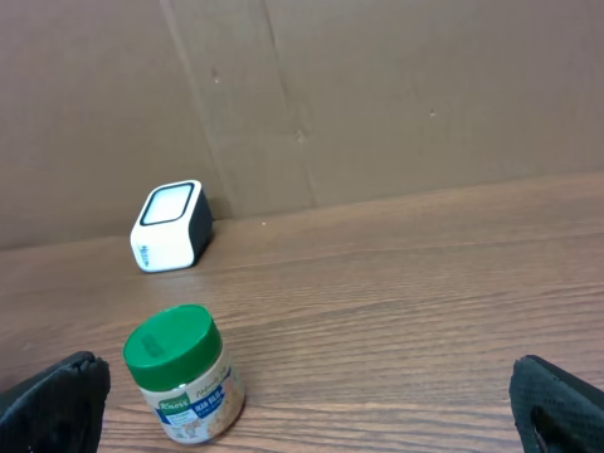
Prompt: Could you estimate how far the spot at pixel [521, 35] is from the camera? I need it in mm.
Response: 487 millimeters

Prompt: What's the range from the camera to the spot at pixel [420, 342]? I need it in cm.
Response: 34.0 centimeters

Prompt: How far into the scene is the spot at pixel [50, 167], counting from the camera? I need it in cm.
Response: 75.8 centimeters

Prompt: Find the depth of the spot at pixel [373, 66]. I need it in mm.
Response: 543 millimeters

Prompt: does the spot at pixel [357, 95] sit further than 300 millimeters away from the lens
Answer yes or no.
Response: yes

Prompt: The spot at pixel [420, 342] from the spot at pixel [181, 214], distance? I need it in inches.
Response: 14.7 inches

